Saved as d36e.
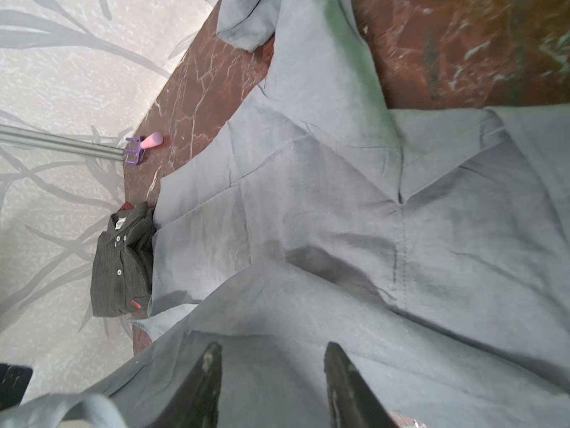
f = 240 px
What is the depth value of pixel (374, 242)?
~0.215 meters
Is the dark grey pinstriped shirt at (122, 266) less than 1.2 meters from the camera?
yes
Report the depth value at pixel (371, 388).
~0.188 meters
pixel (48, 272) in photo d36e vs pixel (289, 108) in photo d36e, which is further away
pixel (48, 272) in photo d36e
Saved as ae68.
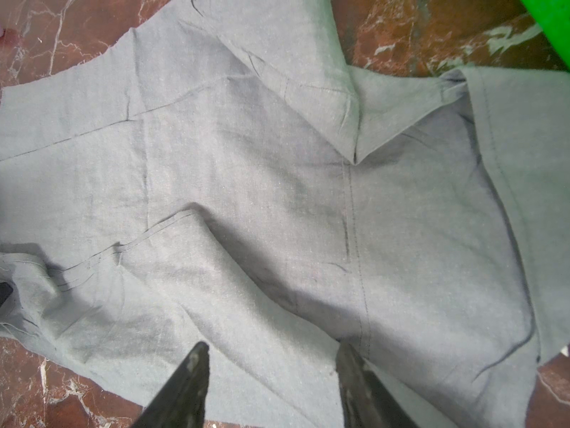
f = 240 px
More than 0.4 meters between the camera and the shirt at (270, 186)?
no
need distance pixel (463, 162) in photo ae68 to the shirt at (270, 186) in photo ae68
~0.133 meters
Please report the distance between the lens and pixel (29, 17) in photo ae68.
~0.333 meters
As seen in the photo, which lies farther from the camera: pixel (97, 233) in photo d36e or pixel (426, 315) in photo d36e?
pixel (97, 233) in photo d36e
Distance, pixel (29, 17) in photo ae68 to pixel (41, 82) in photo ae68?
~0.111 meters
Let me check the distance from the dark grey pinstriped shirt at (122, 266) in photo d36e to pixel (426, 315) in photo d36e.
~0.600 meters
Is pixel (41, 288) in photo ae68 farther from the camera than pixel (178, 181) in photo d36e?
no
